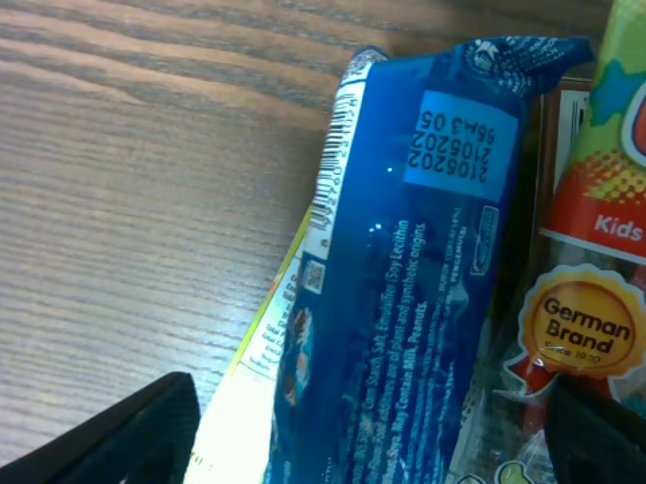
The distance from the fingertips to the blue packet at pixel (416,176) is 5 centimetres.
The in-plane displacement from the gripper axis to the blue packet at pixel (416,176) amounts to 1 centimetre to the right and 5 centimetres up.
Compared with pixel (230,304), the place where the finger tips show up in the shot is lower.
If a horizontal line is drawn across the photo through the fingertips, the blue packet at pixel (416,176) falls above it.
